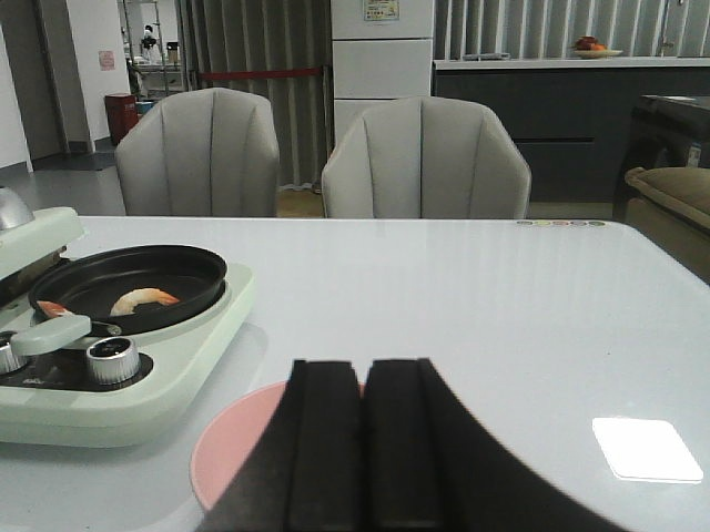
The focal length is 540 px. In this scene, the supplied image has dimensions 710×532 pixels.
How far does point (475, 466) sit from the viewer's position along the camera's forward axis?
77mm

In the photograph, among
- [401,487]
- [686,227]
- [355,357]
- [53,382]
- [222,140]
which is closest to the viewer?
[401,487]

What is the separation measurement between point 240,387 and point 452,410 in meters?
0.411

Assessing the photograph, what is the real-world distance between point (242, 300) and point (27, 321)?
0.179 meters

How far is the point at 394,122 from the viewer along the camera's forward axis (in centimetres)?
133.6

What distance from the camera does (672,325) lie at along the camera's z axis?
57.5 centimetres

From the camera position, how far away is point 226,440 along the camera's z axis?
0.340 m

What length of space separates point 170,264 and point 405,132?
888 mm

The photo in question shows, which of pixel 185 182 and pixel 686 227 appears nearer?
pixel 686 227

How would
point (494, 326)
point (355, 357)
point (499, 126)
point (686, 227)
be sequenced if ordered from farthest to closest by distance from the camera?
1. point (686, 227)
2. point (499, 126)
3. point (494, 326)
4. point (355, 357)

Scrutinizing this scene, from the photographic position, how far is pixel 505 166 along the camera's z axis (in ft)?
4.046

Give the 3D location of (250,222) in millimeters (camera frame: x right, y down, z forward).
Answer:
(-176, -54, 943)

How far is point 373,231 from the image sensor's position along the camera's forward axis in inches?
34.89

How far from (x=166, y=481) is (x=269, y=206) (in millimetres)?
1201

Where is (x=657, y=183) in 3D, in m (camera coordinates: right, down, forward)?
(0.851, -0.195, 1.537)

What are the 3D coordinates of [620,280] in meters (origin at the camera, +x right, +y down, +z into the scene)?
(0.335, 0.035, 0.686)

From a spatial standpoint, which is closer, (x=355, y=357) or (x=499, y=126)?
(x=355, y=357)

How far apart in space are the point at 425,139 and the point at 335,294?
30.97 inches

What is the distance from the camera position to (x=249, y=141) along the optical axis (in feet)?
5.166

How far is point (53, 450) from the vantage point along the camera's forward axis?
1.323 feet

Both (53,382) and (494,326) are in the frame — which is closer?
(53,382)

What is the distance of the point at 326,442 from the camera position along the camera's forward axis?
0.280ft

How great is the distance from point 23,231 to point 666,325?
0.634 m
